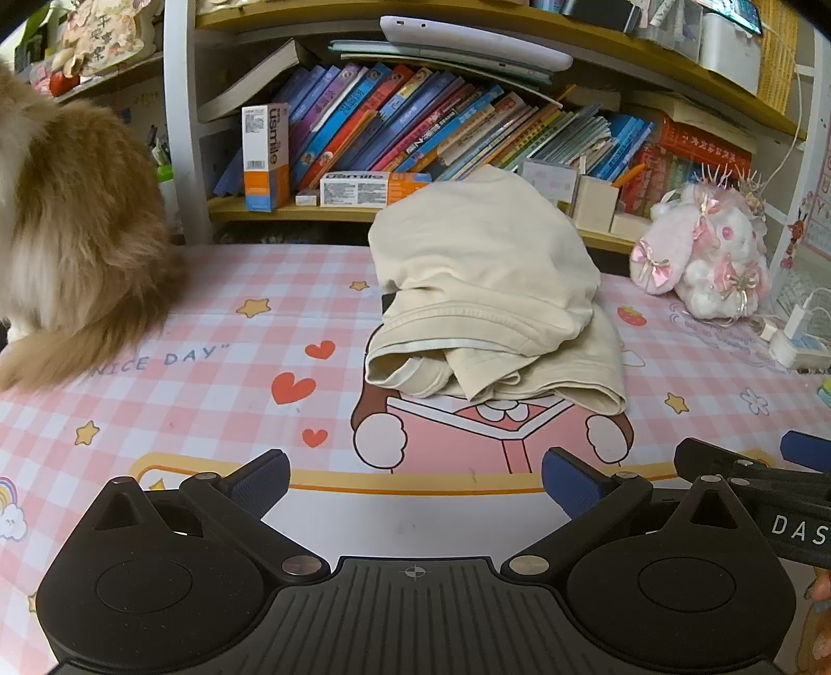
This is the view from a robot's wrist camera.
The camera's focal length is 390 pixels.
Question: So the gripper opens to 30cm. Is the cream garment near x=488, y=290 too wide for it?
Options: No | Yes
Answer: No

Question: On the screen, to get to the cream garment near x=488, y=290, which vertical direction does the bookshelf near x=416, y=130 need to take?
Options: down | up
Answer: down

Question: For the bookshelf near x=416, y=130 to reach the cream garment near x=488, y=290, which depth direction relative to the camera is needed: farther or closer?
Options: closer | farther
Answer: closer

